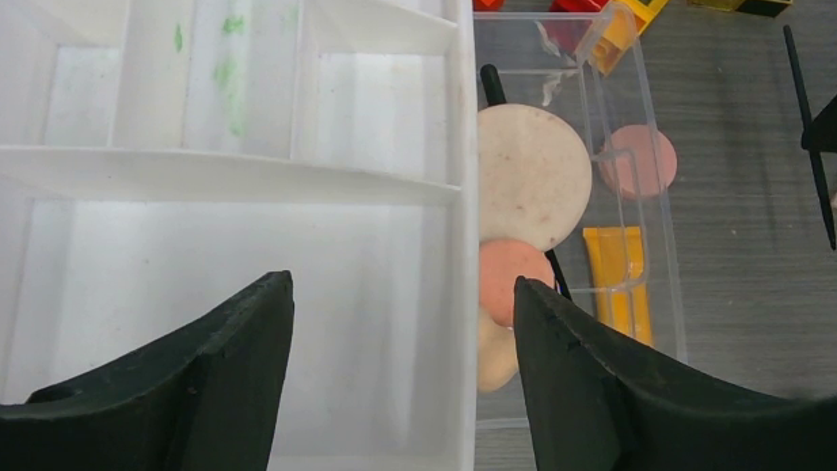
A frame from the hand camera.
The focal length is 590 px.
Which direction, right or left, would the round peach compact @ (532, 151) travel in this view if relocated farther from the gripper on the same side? right
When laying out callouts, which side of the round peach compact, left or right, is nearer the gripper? left
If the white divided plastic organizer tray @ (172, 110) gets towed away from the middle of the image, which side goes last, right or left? right
